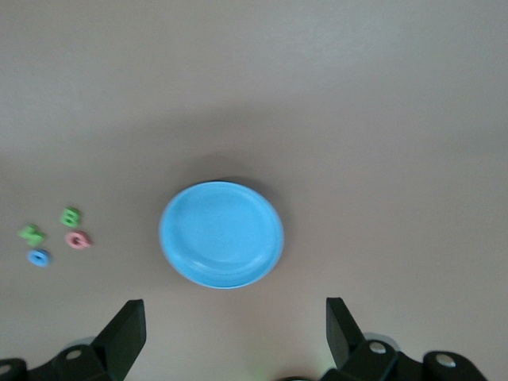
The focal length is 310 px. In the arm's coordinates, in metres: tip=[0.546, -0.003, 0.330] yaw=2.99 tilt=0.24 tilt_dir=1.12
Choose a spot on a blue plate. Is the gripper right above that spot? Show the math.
Blue plate: pixel (221, 233)
Going straight down, the gripper lands at: (262, 157)
Gap right in the picture ≈ -0.070 m
Gap up in the picture ≈ -0.131 m
Picture right, in the arm's axes = (cos(yaw), sin(yaw)) = (cos(2.99), sin(2.99)) = (-0.989, 0.151)
Picture up, in the arm's axes = (-sin(yaw), cos(yaw)) = (-0.151, -0.989)
Move = gap right · picture right + gap up · picture up = -0.070 · (-0.989, 0.151) + (-0.131) · (-0.151, -0.989) = (0.089, 0.119) m
Goal = tip + move = (0.546, -0.003) + (0.089, 0.119) = (0.635, 0.116) m
Distance to move = √(0.089² + 0.119²) = 0.149 m
Lined up (within 0.02 m)? 0.149 ≥ 0.02, so no
